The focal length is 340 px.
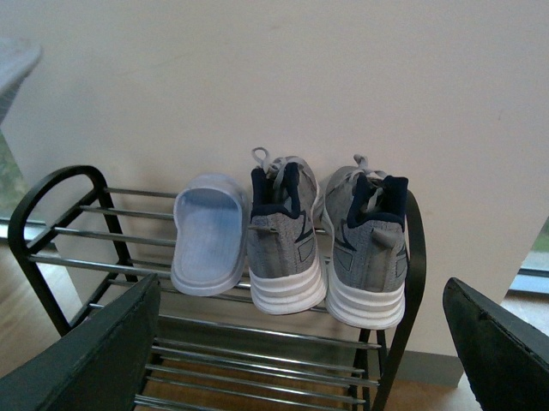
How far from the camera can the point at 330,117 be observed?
0.458 meters

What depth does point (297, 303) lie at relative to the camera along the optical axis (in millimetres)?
324

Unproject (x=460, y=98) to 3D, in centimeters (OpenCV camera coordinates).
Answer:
(23.3, -14.0, 42.5)

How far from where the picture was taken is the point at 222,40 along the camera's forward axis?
431 millimetres

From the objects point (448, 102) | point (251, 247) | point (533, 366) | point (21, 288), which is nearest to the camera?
point (533, 366)

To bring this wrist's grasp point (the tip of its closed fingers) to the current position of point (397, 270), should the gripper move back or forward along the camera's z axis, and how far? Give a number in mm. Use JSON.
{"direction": "forward", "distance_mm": 192}

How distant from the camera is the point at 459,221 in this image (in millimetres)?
511

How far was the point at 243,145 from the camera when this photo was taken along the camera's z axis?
0.497m

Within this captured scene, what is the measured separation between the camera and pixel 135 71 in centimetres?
47.0

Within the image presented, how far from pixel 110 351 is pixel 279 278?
0.257 m

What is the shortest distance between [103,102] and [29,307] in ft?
2.792

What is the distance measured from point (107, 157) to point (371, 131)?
1.346ft

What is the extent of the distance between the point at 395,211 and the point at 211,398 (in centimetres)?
65.1

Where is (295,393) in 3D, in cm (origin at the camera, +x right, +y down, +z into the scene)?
(4.4, 39.1, 72.0)

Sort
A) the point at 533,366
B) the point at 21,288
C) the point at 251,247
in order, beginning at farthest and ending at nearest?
the point at 21,288, the point at 251,247, the point at 533,366

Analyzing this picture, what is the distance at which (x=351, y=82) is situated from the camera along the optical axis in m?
0.432

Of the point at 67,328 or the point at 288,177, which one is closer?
the point at 288,177

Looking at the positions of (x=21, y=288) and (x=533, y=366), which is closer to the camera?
(x=533, y=366)

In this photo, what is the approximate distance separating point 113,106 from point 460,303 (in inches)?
20.95

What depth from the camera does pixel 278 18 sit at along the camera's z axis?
40.9 cm

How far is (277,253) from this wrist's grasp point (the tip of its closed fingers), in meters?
0.219

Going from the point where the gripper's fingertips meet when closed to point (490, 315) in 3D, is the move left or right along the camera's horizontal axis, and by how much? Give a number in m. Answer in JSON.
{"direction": "right", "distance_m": 0.043}

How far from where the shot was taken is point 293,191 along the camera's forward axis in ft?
1.099

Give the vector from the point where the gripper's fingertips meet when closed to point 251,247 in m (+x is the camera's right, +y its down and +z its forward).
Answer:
(-0.031, 0.015, 0.239)

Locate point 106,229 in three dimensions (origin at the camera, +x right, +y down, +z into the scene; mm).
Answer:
(-316, 37, 639)

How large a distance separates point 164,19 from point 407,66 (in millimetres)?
310

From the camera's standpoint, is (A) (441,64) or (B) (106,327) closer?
(B) (106,327)
